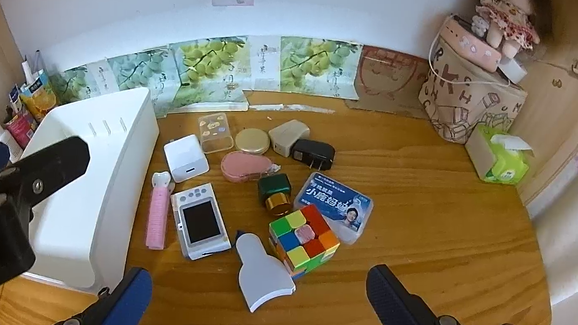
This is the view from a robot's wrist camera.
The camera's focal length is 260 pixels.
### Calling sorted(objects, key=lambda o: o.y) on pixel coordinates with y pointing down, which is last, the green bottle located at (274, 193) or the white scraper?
the white scraper

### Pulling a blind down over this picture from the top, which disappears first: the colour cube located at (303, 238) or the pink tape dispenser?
the pink tape dispenser

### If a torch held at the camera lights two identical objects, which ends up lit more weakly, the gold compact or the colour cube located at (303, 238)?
the gold compact

